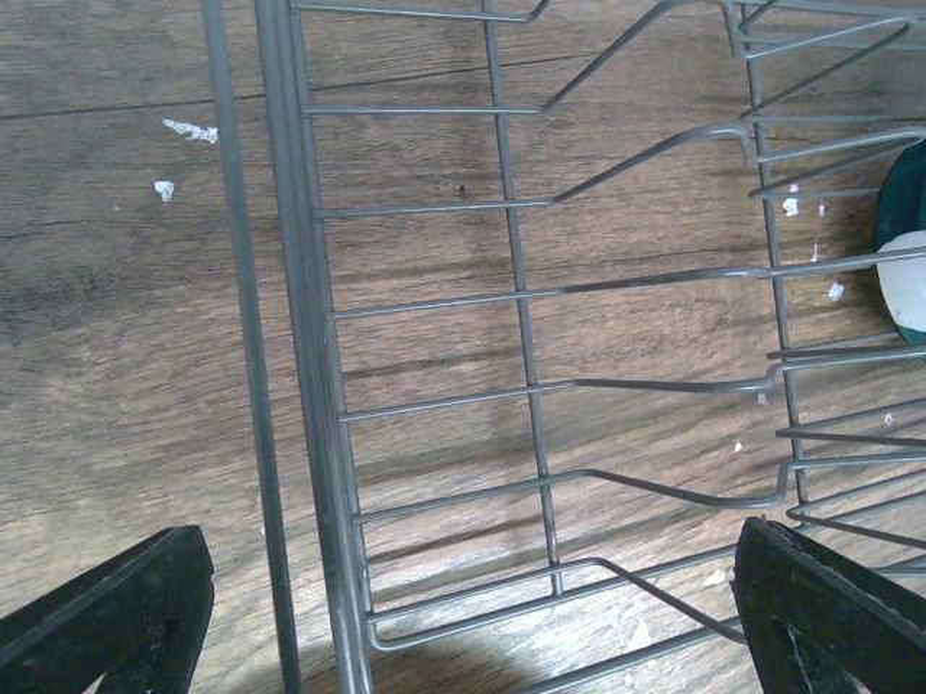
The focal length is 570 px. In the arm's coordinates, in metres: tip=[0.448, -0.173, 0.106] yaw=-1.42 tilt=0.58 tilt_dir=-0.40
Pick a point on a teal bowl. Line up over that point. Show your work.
Teal bowl: pixel (902, 201)
Going straight down, the gripper lands at: (378, 473)
Error right in the image ≈ 0.203 m
Error up in the image ≈ 0.100 m
Image right, in the arm's axes = (cos(yaw), sin(yaw)) = (cos(-1.42), sin(-1.42)) = (0.150, -0.989)
Image up, in the arm's axes = (-sin(yaw), cos(yaw)) = (0.989, 0.150)
Move = error right × image right + error up × image up = 0.203 × (0.150, -0.989) + 0.100 × (0.989, 0.150) = (0.129, -0.186) m
Goal = tip + move = (0.448, -0.173) + (0.129, -0.186) = (0.577, -0.359) m
Distance to move = √(0.129² + (-0.186)²) = 0.226 m
Lined up before moving (within 0.02 m)? 0.226 ≥ 0.02, so no
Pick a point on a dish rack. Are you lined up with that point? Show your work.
Dish rack: pixel (863, 148)
Going straight down, the gripper lands at: (378, 473)
Error right in the image ≈ 0.222 m
Error up in the image ≈ 0.135 m
Image right, in the arm's axes = (cos(yaw), sin(yaw)) = (cos(-1.42), sin(-1.42)) = (0.150, -0.989)
Image up, in the arm's axes = (-sin(yaw), cos(yaw)) = (0.989, 0.150)
Move = error right × image right + error up × image up = 0.222 × (0.150, -0.989) + 0.135 × (0.989, 0.150) = (0.167, -0.199) m
Goal = tip + move = (0.448, -0.173) + (0.167, -0.199) = (0.615, -0.372) m
Distance to move = √(0.167² + (-0.199)²) = 0.260 m
Lined up (within 0.02 m)? 0.260 ≥ 0.02, so no
